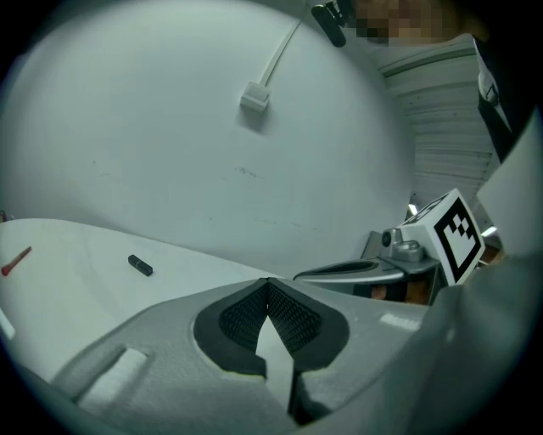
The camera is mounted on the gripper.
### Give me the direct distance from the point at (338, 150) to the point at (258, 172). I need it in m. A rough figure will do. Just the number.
0.43

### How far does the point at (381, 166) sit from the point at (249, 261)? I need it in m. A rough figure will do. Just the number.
1.06

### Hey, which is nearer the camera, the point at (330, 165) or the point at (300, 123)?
point at (300, 123)

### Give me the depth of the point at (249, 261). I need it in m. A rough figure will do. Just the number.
0.51

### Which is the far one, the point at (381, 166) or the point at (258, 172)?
point at (381, 166)

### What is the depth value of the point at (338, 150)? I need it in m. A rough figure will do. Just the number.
0.54

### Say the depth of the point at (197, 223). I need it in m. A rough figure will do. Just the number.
0.40

